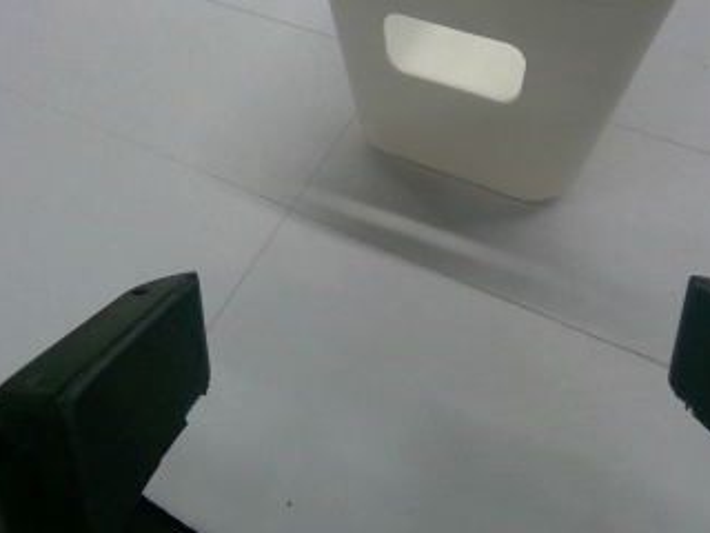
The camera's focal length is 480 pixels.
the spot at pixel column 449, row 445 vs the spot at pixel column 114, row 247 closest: the spot at pixel column 449, row 445
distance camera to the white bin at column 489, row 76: 21.1 cm
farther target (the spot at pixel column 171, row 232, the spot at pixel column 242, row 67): the spot at pixel column 242, row 67
